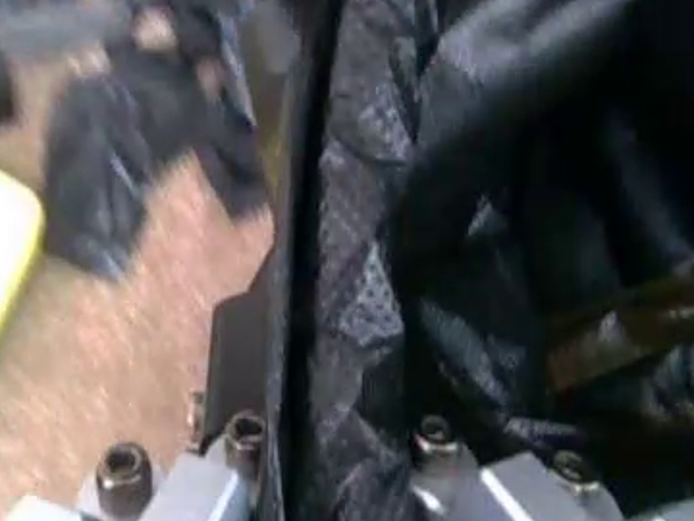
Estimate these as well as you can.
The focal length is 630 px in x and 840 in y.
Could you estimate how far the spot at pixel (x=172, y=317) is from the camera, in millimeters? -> 343 mm
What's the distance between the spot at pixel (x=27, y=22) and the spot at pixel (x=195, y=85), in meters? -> 0.102 m
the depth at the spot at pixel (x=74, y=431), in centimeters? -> 31.1 cm
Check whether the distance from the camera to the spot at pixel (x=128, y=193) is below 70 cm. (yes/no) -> Yes
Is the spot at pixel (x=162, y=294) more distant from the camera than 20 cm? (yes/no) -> Yes
